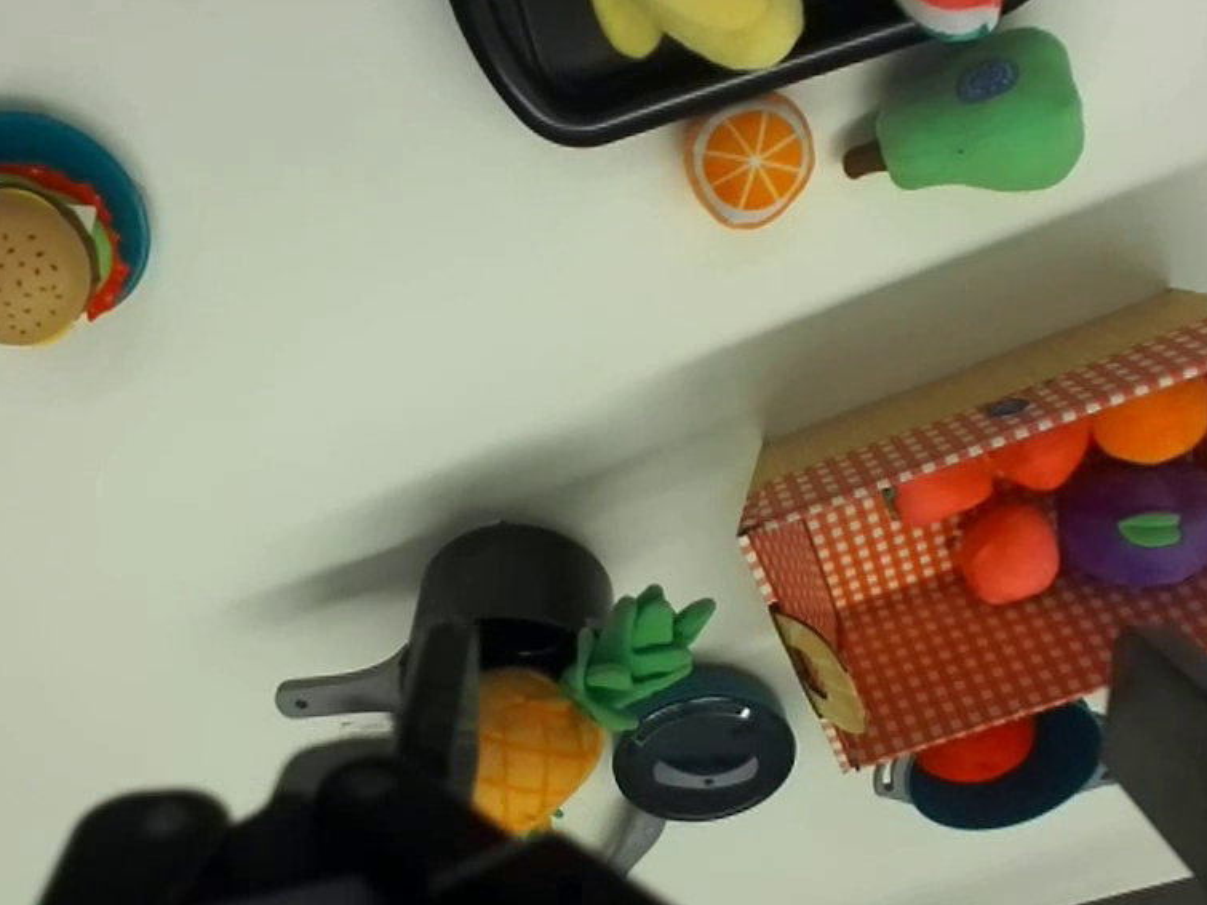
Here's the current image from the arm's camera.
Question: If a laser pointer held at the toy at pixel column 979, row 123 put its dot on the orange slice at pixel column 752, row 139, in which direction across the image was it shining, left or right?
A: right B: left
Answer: B

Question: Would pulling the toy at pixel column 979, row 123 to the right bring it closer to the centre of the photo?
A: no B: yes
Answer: A

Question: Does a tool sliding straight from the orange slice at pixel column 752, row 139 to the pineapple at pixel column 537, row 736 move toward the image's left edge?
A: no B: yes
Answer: B

